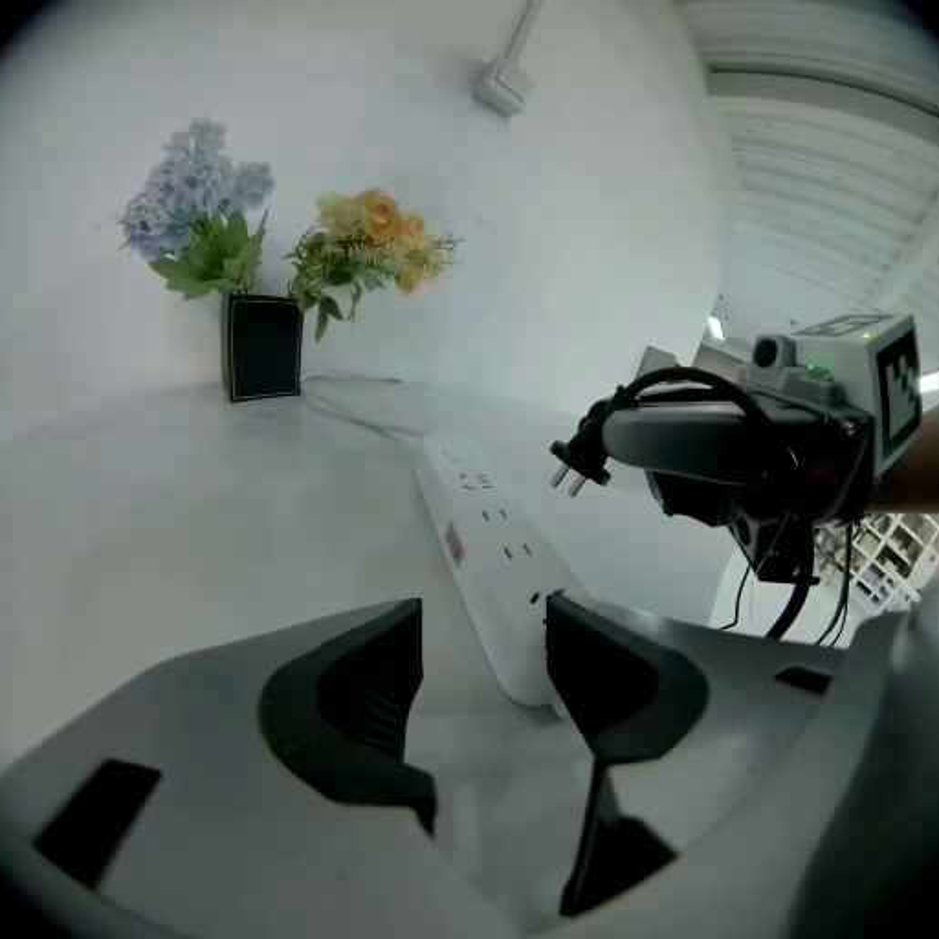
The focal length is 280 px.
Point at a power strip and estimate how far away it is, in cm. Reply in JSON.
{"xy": [492, 549], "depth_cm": 14.8}
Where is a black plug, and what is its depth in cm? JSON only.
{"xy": [582, 459], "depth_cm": 13.5}
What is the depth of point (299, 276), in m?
0.23
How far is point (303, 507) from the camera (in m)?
0.18
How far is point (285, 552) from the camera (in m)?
0.14
